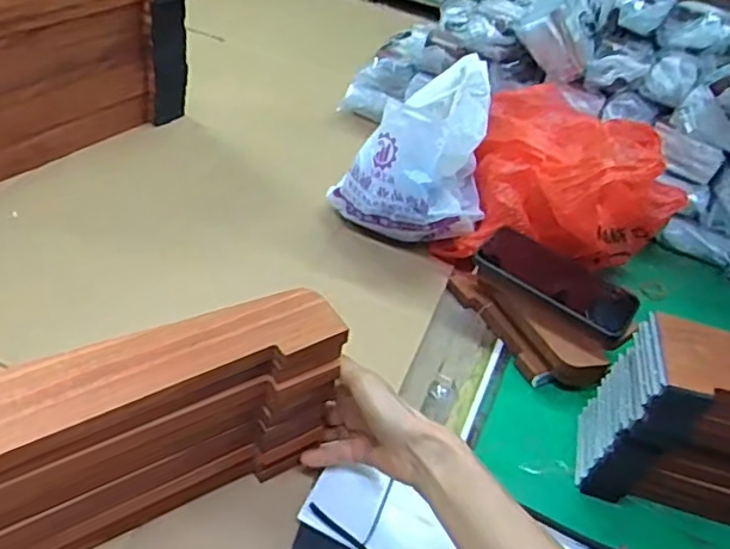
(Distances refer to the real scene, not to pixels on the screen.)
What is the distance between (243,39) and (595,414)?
2.834ft

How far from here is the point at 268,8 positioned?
124.3 centimetres

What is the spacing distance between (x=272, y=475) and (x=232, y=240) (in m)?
0.331

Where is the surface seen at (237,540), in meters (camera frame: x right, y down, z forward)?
(-0.096, 0.202, 0.515)

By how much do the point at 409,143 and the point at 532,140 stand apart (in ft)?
0.500

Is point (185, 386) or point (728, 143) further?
point (728, 143)

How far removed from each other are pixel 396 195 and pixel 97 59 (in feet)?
1.318

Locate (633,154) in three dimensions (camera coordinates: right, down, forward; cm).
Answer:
(26.2, -11.7, 66.0)

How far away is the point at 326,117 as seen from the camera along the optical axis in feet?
3.197

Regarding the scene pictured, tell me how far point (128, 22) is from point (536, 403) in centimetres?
63.1

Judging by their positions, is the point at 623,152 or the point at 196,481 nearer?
the point at 196,481

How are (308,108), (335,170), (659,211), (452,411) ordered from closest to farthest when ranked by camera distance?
(452,411)
(659,211)
(335,170)
(308,108)

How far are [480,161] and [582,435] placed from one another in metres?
0.334

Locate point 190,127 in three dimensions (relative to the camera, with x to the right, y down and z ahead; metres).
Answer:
(-0.232, -0.195, 0.899)

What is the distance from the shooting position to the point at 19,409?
388 millimetres

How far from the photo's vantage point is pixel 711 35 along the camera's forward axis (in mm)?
754

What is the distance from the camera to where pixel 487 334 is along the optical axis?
0.715m

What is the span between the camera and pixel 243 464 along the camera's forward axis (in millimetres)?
523

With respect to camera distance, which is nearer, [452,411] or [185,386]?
[185,386]

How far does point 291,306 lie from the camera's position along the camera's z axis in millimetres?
478

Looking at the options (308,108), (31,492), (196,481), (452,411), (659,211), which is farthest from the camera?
(308,108)

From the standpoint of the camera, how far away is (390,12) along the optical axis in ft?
4.147

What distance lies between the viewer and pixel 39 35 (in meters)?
0.724
